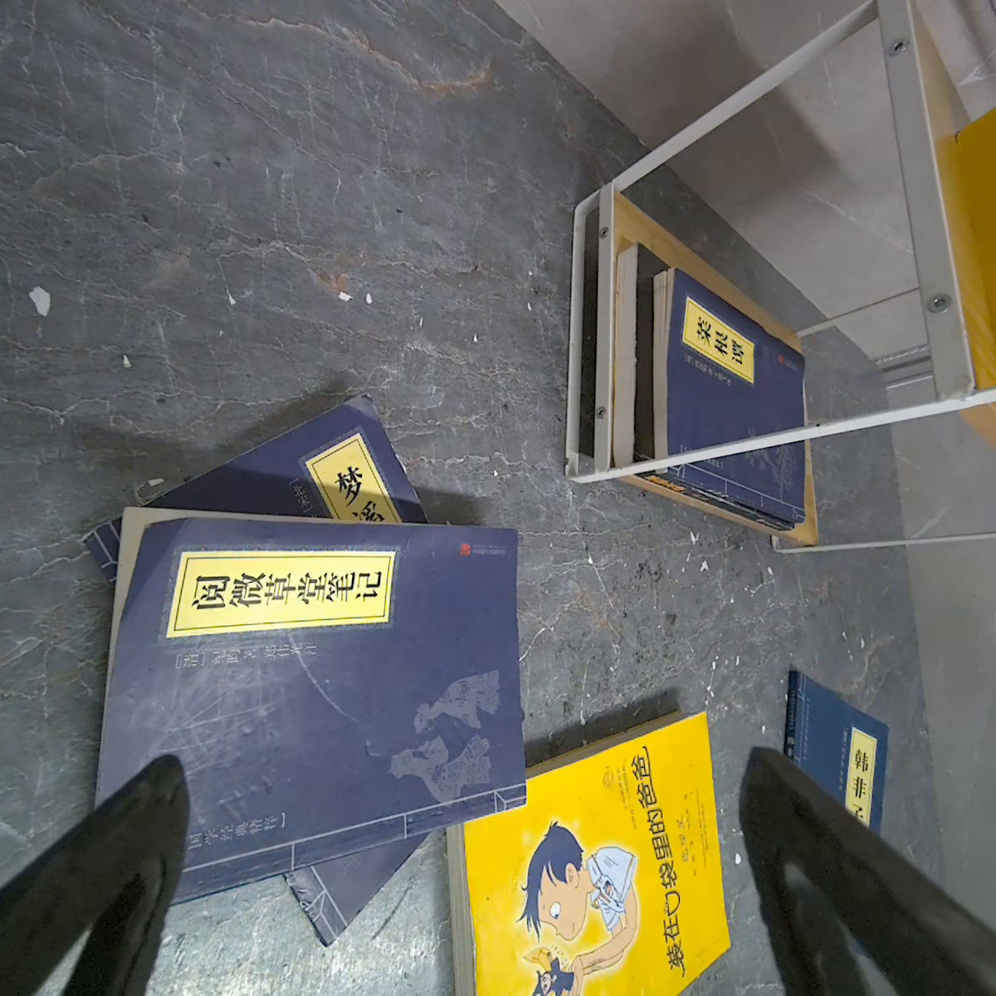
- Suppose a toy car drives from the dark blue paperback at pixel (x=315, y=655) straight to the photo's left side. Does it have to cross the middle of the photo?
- No
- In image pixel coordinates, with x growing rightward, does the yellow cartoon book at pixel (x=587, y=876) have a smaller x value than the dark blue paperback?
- No
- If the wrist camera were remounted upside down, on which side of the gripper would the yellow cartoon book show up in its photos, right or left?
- Left
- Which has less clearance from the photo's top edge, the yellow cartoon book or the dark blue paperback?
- The dark blue paperback
